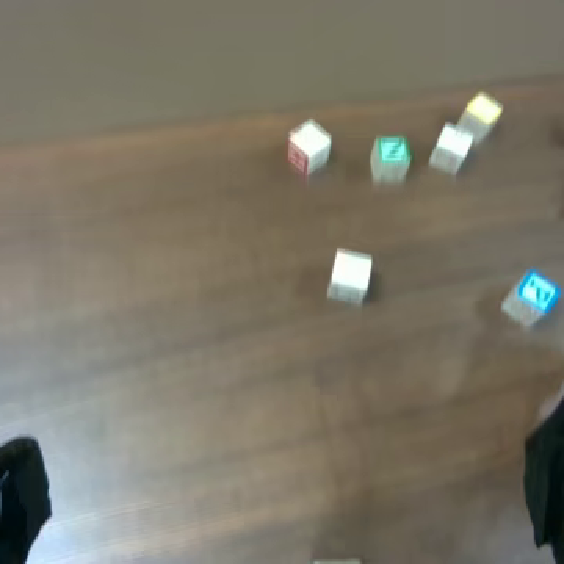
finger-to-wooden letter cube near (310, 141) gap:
414 mm
